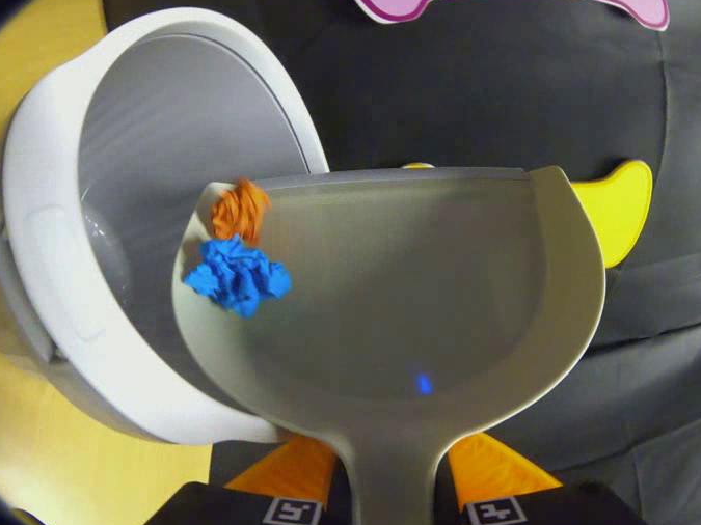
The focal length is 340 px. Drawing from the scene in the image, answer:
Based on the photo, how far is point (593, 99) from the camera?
21.2 centimetres

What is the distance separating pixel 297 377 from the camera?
15.3 cm

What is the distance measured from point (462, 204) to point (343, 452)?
0.146 meters

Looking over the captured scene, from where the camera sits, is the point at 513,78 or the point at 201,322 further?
the point at 513,78

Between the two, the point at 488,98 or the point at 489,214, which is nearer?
the point at 489,214

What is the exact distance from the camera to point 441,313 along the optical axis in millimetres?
153

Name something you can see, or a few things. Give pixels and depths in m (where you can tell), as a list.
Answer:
- pale dustpan (408, 304): 0.158 m
- blue paper wad (235, 276)
- orange paper wad (240, 208)
- white garbage bin (66, 231)

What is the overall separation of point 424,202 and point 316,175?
0.217 feet

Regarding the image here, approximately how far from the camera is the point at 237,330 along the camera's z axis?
0.159m

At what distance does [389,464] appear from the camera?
10.1 centimetres

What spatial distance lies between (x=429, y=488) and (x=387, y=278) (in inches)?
4.41

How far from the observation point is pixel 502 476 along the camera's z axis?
76mm

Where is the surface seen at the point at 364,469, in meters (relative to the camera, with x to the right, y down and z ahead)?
(0.002, 0.086, 0.100)

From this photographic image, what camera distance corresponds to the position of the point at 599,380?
1.600 feet

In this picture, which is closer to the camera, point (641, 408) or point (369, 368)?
point (369, 368)

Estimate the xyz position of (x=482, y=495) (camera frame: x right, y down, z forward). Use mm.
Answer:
(36, 78, 69)

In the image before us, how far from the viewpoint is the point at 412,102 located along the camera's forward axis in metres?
0.242
